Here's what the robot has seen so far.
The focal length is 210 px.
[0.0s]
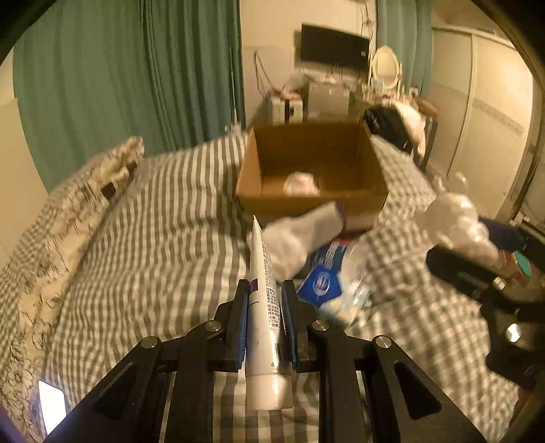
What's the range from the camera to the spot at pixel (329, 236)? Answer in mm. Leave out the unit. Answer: 265
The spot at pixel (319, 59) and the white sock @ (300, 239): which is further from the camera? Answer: spot at pixel (319, 59)
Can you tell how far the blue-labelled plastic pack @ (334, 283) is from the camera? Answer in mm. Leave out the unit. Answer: 227
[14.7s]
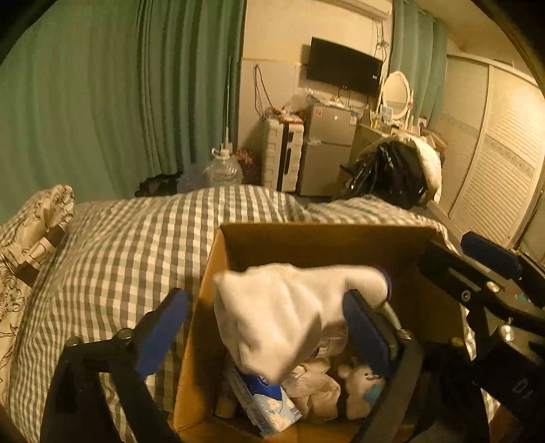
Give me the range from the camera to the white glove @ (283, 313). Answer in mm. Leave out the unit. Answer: 115
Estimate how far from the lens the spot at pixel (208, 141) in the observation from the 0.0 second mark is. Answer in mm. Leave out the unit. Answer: 2078
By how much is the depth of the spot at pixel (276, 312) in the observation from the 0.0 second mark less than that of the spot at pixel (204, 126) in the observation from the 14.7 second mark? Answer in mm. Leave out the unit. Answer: 1640
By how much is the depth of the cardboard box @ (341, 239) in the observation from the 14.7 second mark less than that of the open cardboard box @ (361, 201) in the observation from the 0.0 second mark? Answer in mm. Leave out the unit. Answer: 84
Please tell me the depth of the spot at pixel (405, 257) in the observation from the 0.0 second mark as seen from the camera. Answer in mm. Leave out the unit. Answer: 252
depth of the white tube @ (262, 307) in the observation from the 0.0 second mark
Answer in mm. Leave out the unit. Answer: 94
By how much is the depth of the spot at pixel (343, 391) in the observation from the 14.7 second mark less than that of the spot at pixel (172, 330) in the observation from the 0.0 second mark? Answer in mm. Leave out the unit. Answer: 36
